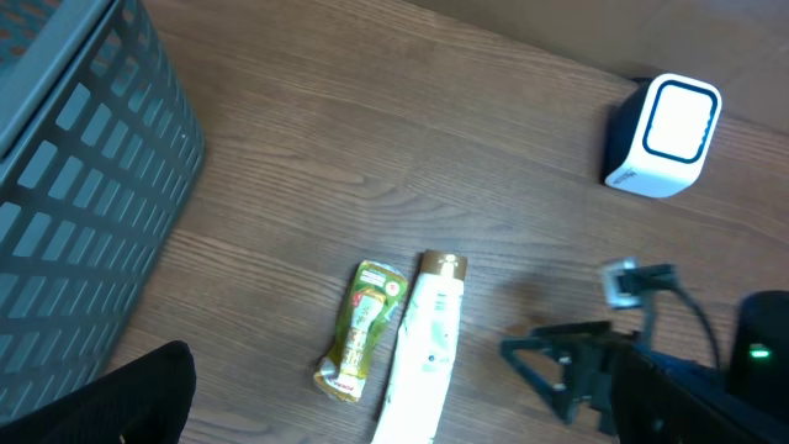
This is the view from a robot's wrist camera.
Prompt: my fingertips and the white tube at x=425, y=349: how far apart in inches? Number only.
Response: 12.9

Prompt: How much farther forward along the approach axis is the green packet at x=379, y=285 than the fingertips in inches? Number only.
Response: 10.3

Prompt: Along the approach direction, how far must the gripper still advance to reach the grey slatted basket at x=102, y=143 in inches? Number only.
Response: 7.0

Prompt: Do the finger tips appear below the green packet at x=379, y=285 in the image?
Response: yes

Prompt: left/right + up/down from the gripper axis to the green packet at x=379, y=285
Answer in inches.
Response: 0.7 left / 6.3 down

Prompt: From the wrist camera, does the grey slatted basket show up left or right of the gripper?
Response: left

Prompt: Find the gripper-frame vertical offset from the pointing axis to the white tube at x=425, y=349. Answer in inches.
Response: 8.7 down

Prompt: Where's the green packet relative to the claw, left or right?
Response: left

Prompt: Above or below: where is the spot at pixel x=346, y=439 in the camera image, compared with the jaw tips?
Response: below

